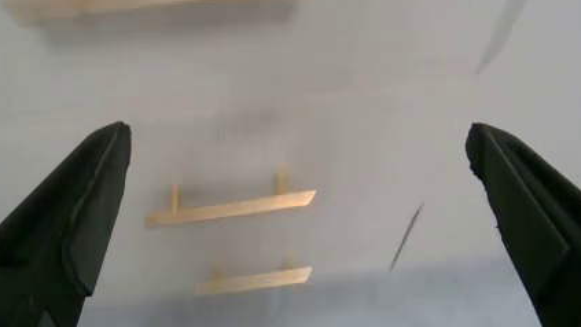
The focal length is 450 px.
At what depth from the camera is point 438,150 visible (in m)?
0.464

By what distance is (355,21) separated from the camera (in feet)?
0.997

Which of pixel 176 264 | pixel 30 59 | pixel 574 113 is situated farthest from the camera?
pixel 176 264

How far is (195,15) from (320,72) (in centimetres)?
10.7

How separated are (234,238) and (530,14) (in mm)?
403

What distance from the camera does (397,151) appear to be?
45.4 centimetres

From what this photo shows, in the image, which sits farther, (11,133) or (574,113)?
(574,113)

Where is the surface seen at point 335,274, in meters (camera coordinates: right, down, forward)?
(0.076, 0.189, 0.781)

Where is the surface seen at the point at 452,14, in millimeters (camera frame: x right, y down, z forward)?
(113, -105, 314)

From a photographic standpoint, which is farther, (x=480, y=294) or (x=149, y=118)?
(x=480, y=294)

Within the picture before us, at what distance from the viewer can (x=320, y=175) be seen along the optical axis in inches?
18.57

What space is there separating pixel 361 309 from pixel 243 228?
0.330 metres

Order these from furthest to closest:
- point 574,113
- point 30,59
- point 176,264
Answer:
point 176,264 → point 574,113 → point 30,59

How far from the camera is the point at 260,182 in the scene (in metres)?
0.463

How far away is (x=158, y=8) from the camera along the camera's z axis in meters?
0.270

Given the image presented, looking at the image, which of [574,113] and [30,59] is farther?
[574,113]

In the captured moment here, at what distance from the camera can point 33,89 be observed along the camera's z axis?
1.007 feet

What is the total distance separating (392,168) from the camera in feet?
1.583

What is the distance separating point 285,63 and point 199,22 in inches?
2.85

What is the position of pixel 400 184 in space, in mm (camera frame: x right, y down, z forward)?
(124, 23, 517)

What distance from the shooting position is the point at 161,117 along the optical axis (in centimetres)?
35.3

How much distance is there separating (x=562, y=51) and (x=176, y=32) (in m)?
0.306

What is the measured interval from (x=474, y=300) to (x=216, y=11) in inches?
27.27
